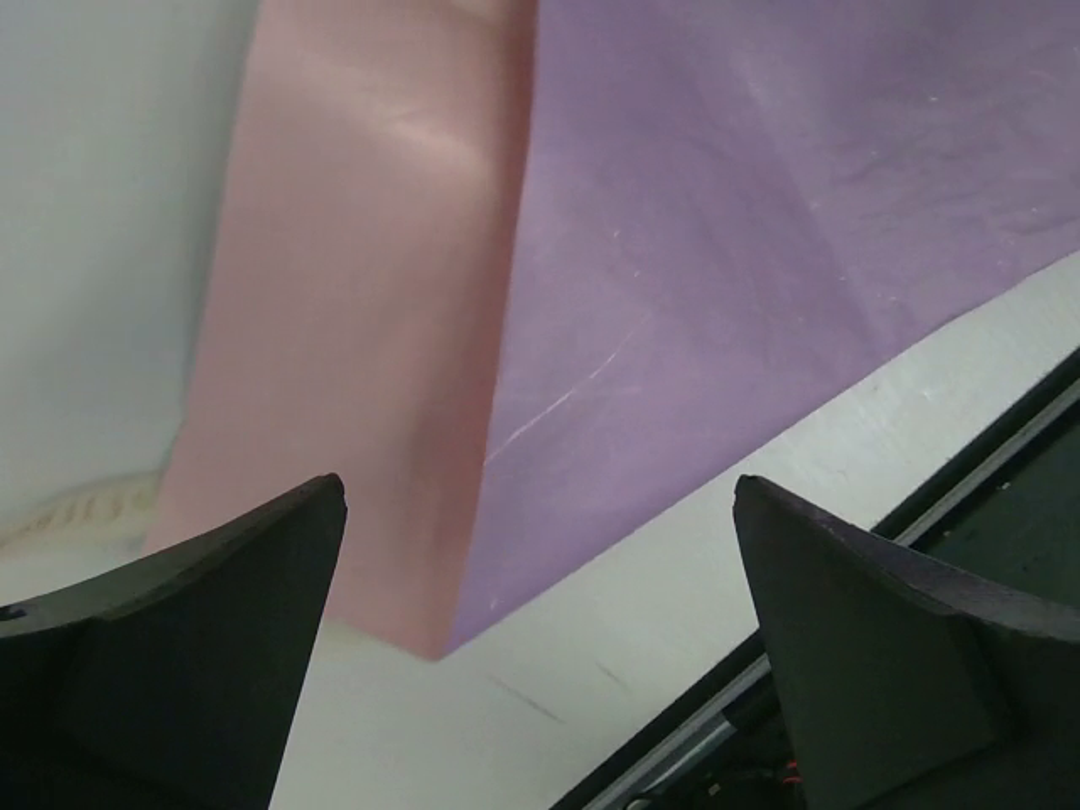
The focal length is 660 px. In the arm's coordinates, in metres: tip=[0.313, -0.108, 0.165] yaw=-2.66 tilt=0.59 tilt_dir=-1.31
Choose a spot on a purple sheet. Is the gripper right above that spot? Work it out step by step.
Purple sheet: at (773, 186)
Where the gripper would land: (492, 354)
Gap right in the image ≈ 0.119 m
Gap up in the image ≈ 0.069 m
Image right, in the arm's axes = (cos(yaw), sin(yaw)) = (cos(-2.66), sin(-2.66)) = (-0.886, -0.463)
Image up, in the arm's axes = (-sin(yaw), cos(yaw)) = (0.463, -0.886)
Move = gap right · image right + gap up · image up = 0.119 · (-0.886, -0.463) + 0.069 · (0.463, -0.886) = (-0.073, -0.116) m
Target = tip + move = (0.313, -0.108) + (-0.073, -0.116) = (0.240, -0.224) m
Distance to move = √((-0.073)² + (-0.116)²) = 0.137 m
Lined up (within 0.02 m)? 0.137 ≥ 0.02, so no
